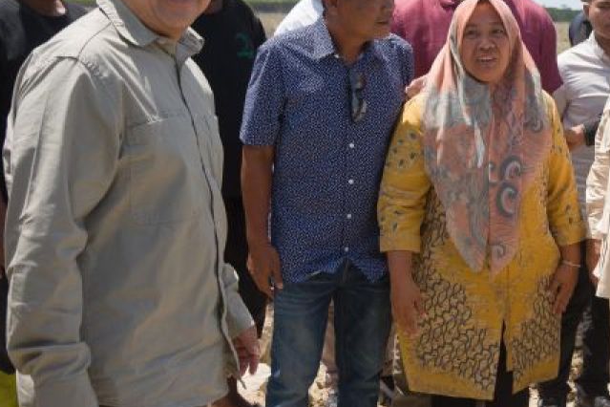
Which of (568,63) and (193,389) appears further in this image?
(568,63)

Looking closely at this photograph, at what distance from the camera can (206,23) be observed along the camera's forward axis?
15.9 ft

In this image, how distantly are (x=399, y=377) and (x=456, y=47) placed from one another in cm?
155

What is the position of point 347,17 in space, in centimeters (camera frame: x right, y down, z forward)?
(16, -68, 415)

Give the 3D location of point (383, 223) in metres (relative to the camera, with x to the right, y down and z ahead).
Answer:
(0.29, 0.07, 4.19)

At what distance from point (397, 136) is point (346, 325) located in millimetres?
762

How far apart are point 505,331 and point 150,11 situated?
81.5 inches

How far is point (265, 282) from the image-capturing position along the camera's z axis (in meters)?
4.29

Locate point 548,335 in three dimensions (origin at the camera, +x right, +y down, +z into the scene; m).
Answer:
(0.95, 0.52, 4.39)

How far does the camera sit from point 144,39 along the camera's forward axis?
277cm

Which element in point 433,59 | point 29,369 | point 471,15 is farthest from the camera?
point 433,59

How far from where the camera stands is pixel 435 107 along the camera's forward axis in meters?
4.17

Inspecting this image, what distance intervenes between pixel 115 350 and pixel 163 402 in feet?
0.58

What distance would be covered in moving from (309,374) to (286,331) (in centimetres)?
19

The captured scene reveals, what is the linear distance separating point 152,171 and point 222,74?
219cm

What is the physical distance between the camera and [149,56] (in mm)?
2792

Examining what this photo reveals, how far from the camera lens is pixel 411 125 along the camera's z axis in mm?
4209

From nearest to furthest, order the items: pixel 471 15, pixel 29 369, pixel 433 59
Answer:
pixel 29 369 → pixel 471 15 → pixel 433 59

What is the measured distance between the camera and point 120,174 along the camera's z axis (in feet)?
8.78

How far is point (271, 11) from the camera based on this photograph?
2867 inches

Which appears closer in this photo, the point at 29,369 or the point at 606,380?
the point at 29,369

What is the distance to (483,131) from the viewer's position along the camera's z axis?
4.13 m
